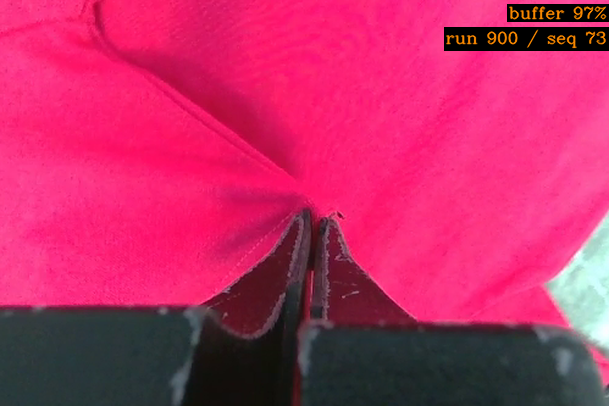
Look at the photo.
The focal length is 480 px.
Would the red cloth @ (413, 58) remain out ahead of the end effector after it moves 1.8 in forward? yep
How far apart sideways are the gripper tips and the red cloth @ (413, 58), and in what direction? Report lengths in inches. right 1.3 in
